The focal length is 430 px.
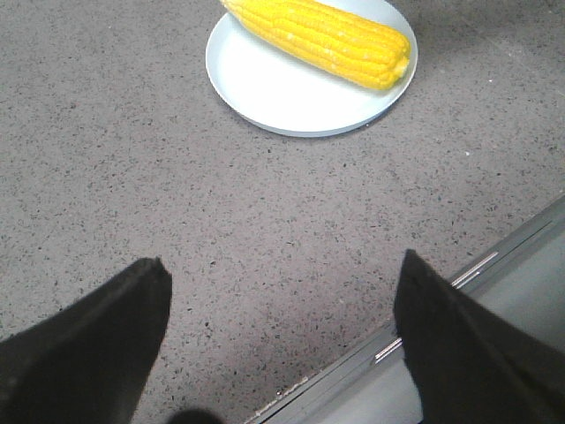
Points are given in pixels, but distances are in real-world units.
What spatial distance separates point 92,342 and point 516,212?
31.0cm

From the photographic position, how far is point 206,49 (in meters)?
0.384

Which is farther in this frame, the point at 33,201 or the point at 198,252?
the point at 33,201

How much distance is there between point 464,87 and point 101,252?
12.71 inches

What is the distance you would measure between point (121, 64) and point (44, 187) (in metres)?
0.138

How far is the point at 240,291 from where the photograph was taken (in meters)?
0.295

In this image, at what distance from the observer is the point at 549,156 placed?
33.6 centimetres

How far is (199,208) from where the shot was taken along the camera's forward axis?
32.8 cm

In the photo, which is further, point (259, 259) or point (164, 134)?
point (164, 134)

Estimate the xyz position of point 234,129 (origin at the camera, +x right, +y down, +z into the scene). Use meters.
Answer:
(-0.041, -0.053, 0.364)

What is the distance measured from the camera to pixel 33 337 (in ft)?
0.240

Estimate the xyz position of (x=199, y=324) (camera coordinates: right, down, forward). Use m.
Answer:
(-0.055, 0.087, 0.285)

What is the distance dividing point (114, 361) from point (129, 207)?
25.9cm

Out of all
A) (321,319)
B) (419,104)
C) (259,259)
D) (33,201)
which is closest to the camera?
(321,319)

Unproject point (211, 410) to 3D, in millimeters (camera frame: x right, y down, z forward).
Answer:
(-43, 129, 259)

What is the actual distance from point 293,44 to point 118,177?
7.14 inches

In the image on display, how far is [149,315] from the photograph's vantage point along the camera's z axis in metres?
0.103

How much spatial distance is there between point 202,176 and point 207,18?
7.44 inches

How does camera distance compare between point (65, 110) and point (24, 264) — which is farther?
point (65, 110)

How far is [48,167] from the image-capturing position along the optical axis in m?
0.354

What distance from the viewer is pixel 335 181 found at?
33.4 cm

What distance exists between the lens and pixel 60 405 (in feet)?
0.234

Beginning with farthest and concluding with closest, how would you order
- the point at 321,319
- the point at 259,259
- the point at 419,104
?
1. the point at 419,104
2. the point at 259,259
3. the point at 321,319
